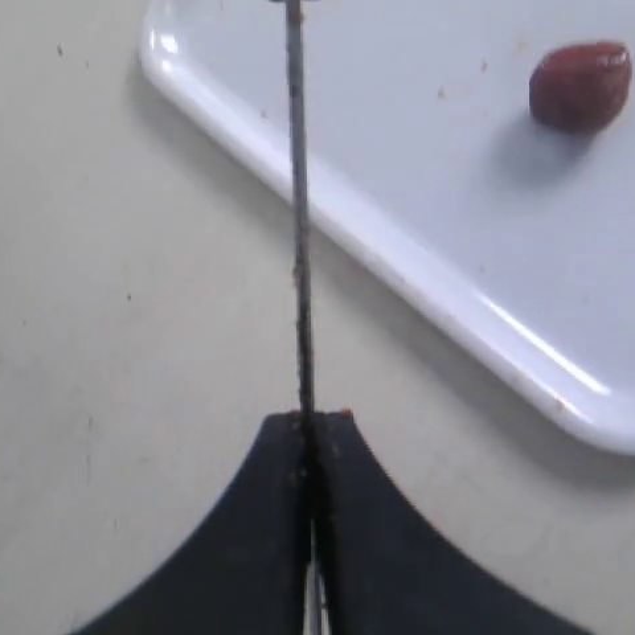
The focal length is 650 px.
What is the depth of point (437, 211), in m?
0.227
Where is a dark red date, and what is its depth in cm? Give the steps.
Position in the image: (581, 80)
Opposite edges: (580, 44), (580, 132)
Apparent size = 132 - 44 = 88 px
Actual size ≈ 2.6 cm
Depth = focal length × actual size / apparent size = 650 × 2.6 / 88 = 19.2 cm
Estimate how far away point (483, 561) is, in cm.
20.2
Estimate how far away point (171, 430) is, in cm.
25.1
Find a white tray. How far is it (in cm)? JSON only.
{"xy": [566, 258], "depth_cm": 20.9}
